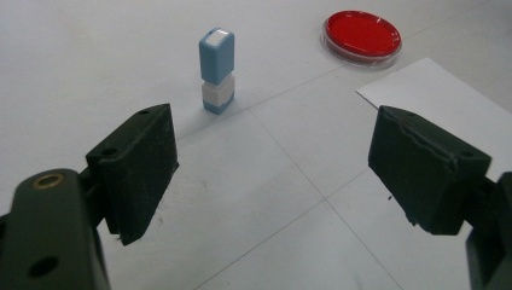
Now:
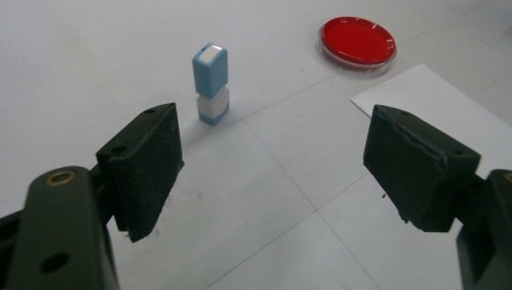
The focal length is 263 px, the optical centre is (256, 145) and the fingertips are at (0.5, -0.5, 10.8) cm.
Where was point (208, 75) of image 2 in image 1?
[215, 59]
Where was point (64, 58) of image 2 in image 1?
[66, 47]
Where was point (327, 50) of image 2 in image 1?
[332, 42]
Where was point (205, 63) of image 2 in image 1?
[212, 46]
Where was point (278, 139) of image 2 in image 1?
[284, 129]
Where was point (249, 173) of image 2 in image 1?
[255, 162]
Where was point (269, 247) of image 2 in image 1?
[278, 235]
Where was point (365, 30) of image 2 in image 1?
[370, 24]
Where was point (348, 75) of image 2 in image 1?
[353, 67]
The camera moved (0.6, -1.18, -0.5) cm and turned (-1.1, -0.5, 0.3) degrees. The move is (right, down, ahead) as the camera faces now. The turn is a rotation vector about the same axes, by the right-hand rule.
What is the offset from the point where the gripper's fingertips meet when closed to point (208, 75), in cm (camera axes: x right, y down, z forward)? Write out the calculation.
In image 1: (215, 59)
Lens distortion: small
Corrected for the turn = (215, 59) rotated by (1.1, 0.5, -0.3) degrees = (217, 54)
Parallax in y = 54 - 75 = -21 px
Pixels from centre = 54 - 145 = -91 px
Depth = (focal length × move down - pixels from centre × move ahead) / parallax = (263 × (-1.18) - (-91) × (-0.5)) / (-21) = (-310.34 - 45.5) / (-21) = -355.84 / (-21) = 16.9 cm
Right of the camera = (x - centre x) × depth / focal length = (208 - 256) × 16.9 / 263 = -3.1 cm
Down from the camera = (y - centre y) × depth / focal length = (75 - 145) × 16.9 / 263 = -4.5 cm
Offset = (right, down, depth) - fingertips = (-3.1, -4.5, 16.9) - (0.5, -0.5, 10.8) = (-3.6, -4.0, 6.1) cm
Between the fingers? no
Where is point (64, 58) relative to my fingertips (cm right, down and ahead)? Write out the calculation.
In image 1: (66, 47)
Lens distortion: small
Corrected for the turn = (66, 47) rotated by (1.1, 0.5, -0.3) degrees = (68, 43)
Parallax in y = 43 - 58 = -15 px
Pixels from centre = 43 - 145 = -102 px
Depth = (focal length × move down - pixels from centre × move ahead) / parallax = (263 × (-1.18) - (-102) × (-0.5)) / (-15) = (-310.34 - 51) / (-15) = -361.34 / (-15) = 24.1 cm
Right of the camera ≈ -17.8 cm
Down from the camera ≈ -8.0 cm
Offset = (right, down, depth) - fingertips = (-17.8, -8.0, 24.1) - (0.5, -0.5, 10.8) = (-18.3, -7.5, 13.3) cm
Between the fingers? no
